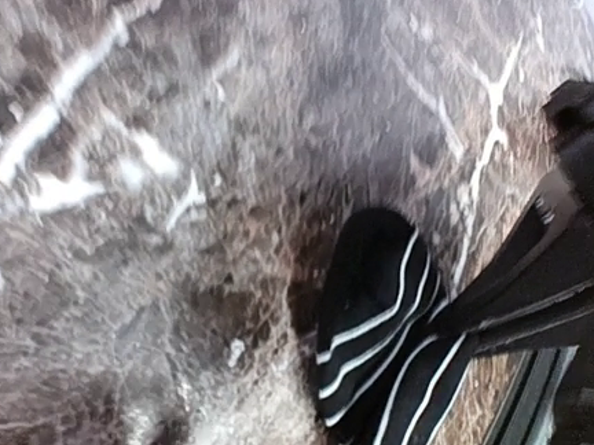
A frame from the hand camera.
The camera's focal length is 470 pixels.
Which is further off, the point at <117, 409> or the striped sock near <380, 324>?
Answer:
striped sock near <380, 324>
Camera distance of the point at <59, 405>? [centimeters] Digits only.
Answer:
10.1
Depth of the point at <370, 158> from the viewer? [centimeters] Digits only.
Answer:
18.0
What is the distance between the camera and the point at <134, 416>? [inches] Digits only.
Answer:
4.4
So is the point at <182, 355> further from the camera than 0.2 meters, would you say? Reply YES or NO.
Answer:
NO.
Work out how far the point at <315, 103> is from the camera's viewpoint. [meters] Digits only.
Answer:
0.167
